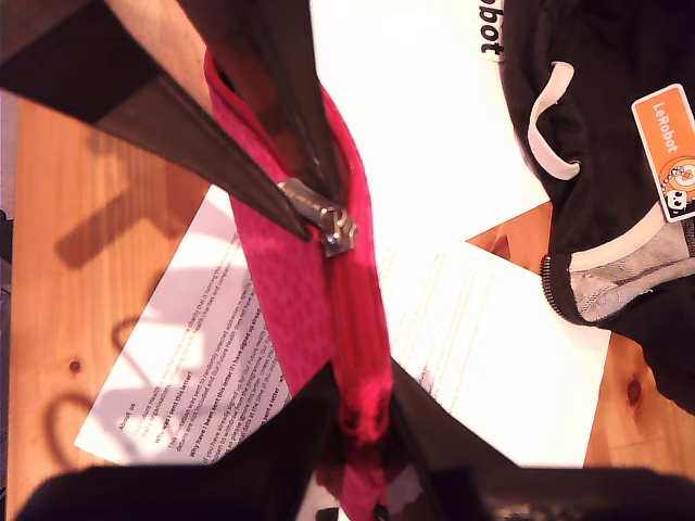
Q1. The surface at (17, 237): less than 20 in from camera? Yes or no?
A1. Yes

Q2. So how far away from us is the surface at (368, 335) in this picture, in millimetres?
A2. 107

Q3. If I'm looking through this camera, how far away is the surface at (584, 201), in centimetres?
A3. 35.1

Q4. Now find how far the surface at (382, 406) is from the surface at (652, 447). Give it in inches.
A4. 13.0

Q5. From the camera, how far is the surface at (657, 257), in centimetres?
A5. 36.6

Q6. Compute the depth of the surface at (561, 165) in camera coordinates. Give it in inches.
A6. 13.6

